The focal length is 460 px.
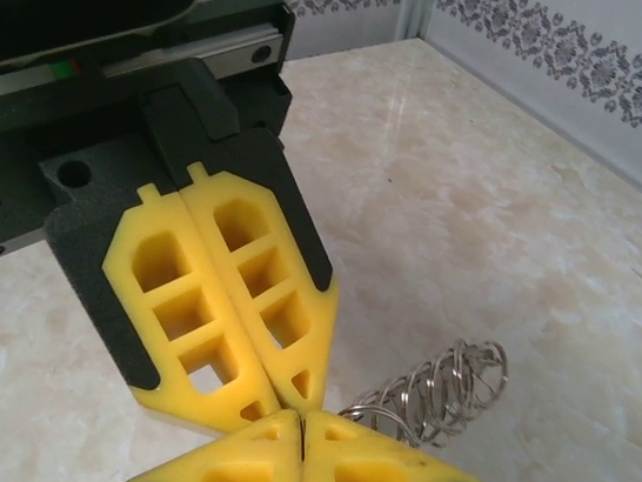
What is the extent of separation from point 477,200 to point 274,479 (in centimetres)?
47.6

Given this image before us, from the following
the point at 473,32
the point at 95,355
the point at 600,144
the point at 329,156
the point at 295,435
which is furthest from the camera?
the point at 473,32

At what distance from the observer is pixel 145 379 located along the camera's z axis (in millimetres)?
86

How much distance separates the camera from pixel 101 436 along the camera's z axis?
0.968 ft

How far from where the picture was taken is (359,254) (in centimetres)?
43.2

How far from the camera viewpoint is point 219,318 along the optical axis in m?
0.094

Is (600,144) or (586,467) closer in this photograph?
(586,467)

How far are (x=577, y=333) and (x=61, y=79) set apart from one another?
41.7cm

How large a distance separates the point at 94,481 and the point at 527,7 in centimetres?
72.6

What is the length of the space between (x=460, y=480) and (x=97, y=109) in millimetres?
93

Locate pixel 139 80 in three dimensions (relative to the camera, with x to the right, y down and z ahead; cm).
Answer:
(-3.8, -3.4, 9.7)

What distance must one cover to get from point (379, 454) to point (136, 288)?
53mm

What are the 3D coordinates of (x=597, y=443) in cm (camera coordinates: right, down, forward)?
(19.6, 14.4, 32.6)

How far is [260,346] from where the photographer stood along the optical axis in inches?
3.83

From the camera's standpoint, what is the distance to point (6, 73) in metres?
0.089

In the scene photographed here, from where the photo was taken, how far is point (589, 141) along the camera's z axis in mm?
618

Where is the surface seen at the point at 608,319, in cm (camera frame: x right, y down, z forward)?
(24.9, 6.8, 40.5)

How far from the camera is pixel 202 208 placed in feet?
0.315

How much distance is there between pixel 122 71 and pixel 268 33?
42 millimetres

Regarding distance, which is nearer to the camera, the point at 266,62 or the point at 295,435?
the point at 295,435

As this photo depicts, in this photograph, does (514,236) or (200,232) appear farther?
(514,236)

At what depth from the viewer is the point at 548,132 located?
1.992 feet

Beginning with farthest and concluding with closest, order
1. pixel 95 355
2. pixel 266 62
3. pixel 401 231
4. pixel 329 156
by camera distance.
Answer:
pixel 329 156 > pixel 401 231 > pixel 95 355 > pixel 266 62
